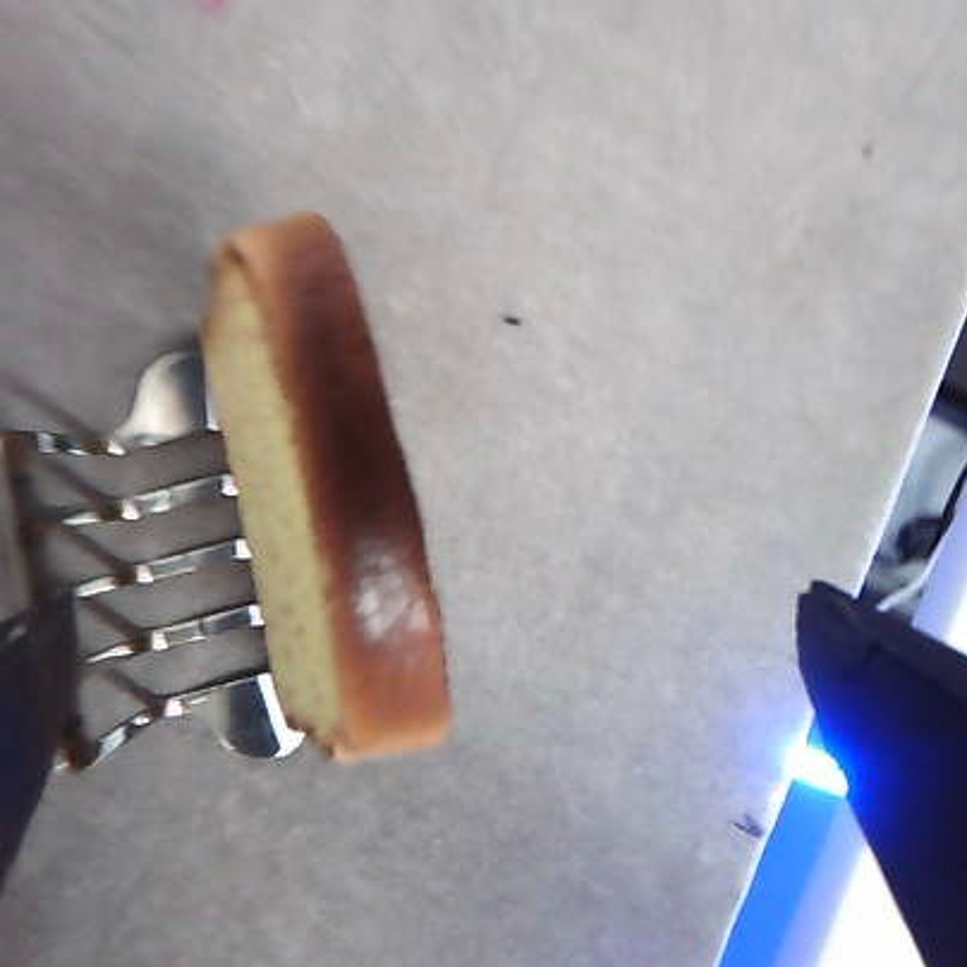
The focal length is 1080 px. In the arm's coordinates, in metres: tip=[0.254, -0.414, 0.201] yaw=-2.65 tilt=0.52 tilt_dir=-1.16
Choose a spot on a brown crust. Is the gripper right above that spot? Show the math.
Brown crust: at (381, 604)
Spot straight below the gripper: (426, 612)
Error right in the image ≈ -0.007 m
Error up in the image ≈ 0.002 m
Image right, in the arm's axes = (cos(yaw), sin(yaw)) = (cos(-2.65), sin(-2.65)) = (-0.882, -0.472)
Image up, in the arm's axes = (-sin(yaw), cos(yaw)) = (0.472, -0.882)
Move = error right * image right + error up * image up = -0.007 * (-0.882, -0.472) + 0.002 * (0.472, -0.882) = (0.007, 0.002) m
New position = tip + move = (0.254, -0.414) + (0.007, 0.002) = (0.261, -0.412) m
Distance to move = sqrt(0.007^2 + 0.002^2) = 0.007 m
Lined up (within 0.02 m)? 0.007 < 0.02, so yes
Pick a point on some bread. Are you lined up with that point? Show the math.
Bread: at (329, 503)
Spot straight below the gripper: (426, 612)
Error right in the image ≈ -0.016 m
Error up in the image ≈ 0.017 m
Image right, in the arm's axes = (cos(yaw), sin(yaw)) = (cos(-2.65), sin(-2.65)) = (-0.882, -0.472)
Image up, in the arm's axes = (-sin(yaw), cos(yaw)) = (0.472, -0.882)
Move = error right * image right + error up * image up = -0.016 * (-0.882, -0.472) + 0.017 * (0.472, -0.882) = (0.022, -0.007) m
New position = tip + move = (0.254, -0.414) + (0.022, -0.007) = (0.276, -0.421) m
Distance to move = sqrt(0.022^2 + (-0.007)^2) = 0.023 m
Lined up (within 0.02 m)? 0.023 >= 0.02, so no
